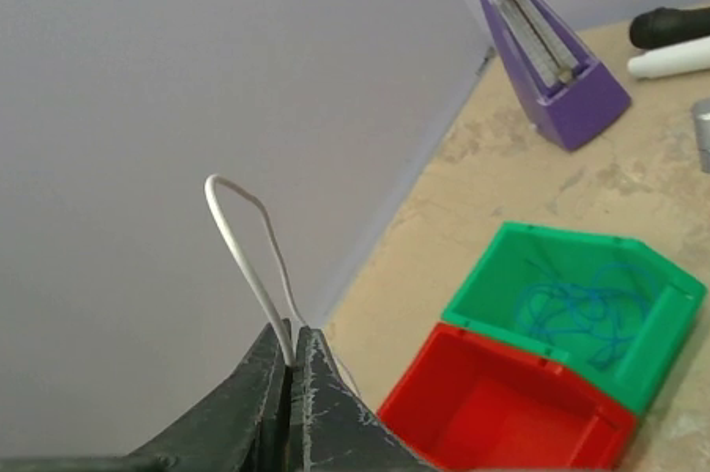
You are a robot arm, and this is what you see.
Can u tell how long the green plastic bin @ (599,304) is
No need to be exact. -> 0.18 m
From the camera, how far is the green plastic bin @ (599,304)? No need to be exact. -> 0.56 m
